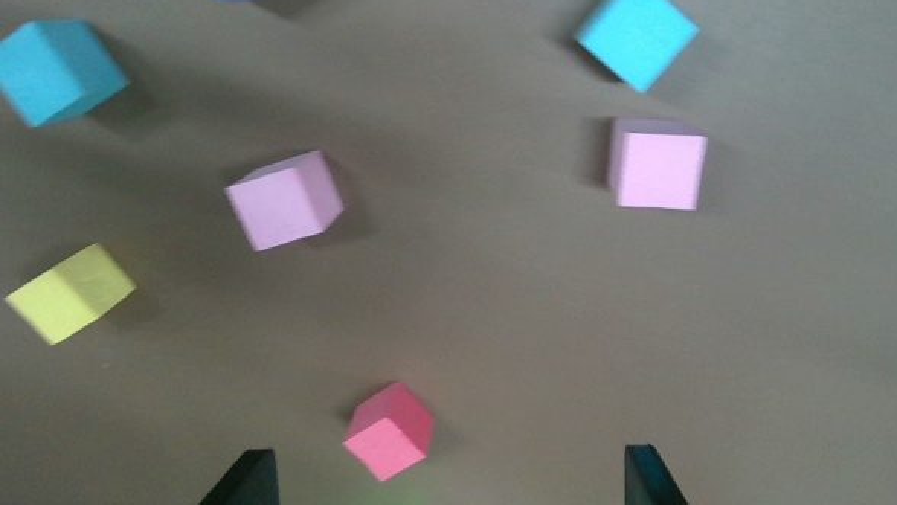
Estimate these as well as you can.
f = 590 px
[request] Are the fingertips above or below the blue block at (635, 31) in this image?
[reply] below
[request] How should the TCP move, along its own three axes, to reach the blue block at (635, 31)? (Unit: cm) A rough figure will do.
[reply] 12 to the right, then 18 up, then 28 forward
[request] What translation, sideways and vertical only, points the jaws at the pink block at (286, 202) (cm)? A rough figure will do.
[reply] 16 to the left, then 5 up
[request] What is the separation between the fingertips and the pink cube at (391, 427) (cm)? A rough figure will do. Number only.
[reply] 43
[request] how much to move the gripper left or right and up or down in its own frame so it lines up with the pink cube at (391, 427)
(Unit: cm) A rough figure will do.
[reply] 8 to the left, then 17 down
